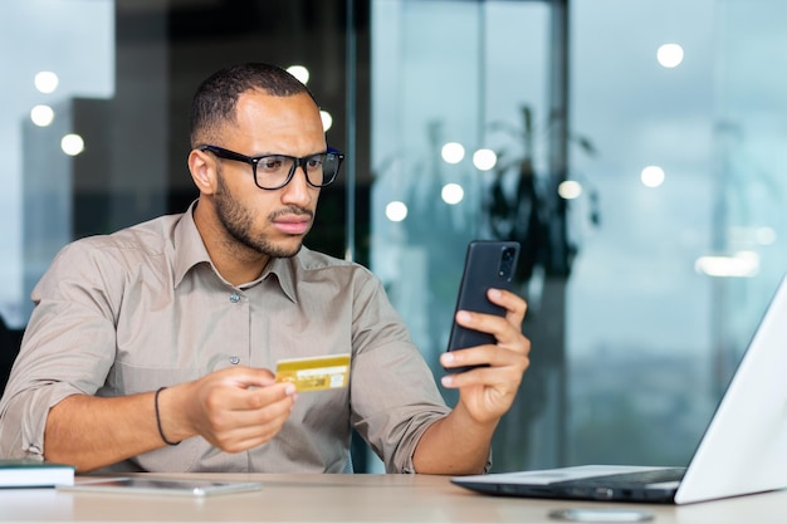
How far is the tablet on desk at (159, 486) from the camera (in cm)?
161.0
